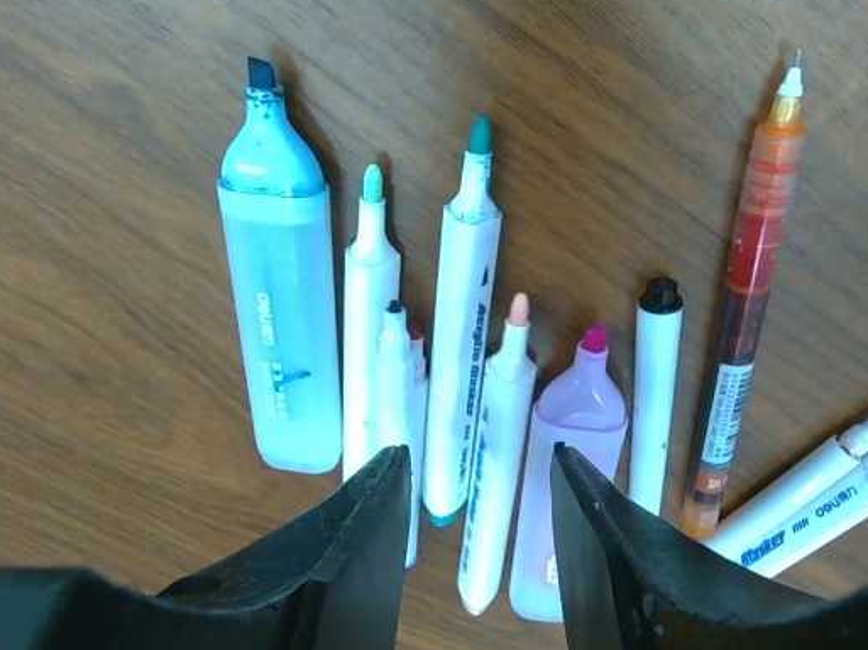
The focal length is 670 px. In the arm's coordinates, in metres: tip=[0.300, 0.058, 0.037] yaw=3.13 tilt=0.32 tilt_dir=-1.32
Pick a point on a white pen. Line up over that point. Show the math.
White pen: at (472, 215)
Where the gripper would land: (485, 405)
Gap right in the picture ≈ -0.003 m
Gap up in the picture ≈ 0.048 m
Picture right, in the arm's axes = (cos(yaw), sin(yaw)) = (cos(3.13), sin(3.13)) = (-1.000, 0.012)
Picture up, in the arm's axes = (-sin(yaw), cos(yaw)) = (-0.012, -1.000)
Move = gap right × picture right + gap up × picture up = -0.003 × (-1.000, 0.012) + 0.048 × (-0.012, -1.000) = (0.002, -0.048) m
Goal = tip + move = (0.300, 0.058) + (0.002, -0.048) = (0.302, 0.010) m
Length of the move = √(0.002² + (-0.048)²) = 0.048 m
Already lined up (within 0.02 m)? 0.048 ≥ 0.02, so no
